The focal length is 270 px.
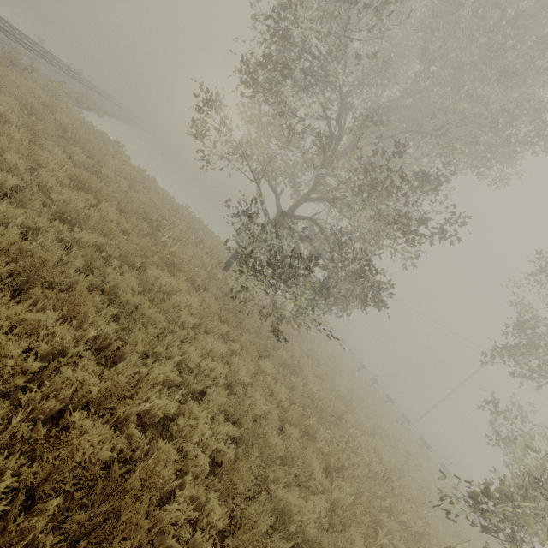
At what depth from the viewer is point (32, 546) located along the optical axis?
6.84 ft

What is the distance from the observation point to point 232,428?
15.4 ft

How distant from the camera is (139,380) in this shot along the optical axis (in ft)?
13.5

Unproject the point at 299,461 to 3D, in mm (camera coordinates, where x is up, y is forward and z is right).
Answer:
(-3601, 5273, 486)

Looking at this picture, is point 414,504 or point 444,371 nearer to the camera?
point 414,504

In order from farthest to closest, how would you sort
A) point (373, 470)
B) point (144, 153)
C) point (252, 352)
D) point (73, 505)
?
point (144, 153) > point (373, 470) > point (252, 352) > point (73, 505)

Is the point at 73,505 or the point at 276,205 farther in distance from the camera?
the point at 276,205

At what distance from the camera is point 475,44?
8.65 m

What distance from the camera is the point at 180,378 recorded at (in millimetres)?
4938

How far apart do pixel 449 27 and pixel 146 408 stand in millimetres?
14723

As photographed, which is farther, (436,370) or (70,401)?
(436,370)

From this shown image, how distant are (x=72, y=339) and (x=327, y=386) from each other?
428 inches

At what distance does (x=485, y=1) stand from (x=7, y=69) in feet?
53.9

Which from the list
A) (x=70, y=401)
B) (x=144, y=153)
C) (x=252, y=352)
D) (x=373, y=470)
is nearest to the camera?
(x=70, y=401)

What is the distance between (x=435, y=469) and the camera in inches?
687

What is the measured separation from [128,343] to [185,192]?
3278 centimetres

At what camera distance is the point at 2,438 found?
8.27 feet

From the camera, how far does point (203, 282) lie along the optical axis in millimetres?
9859

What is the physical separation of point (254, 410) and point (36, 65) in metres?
17.6

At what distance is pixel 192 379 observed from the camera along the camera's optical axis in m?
5.08

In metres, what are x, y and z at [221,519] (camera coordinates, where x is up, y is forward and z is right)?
(-2.88, 3.22, -0.62)

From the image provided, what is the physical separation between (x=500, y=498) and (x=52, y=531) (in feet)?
22.7
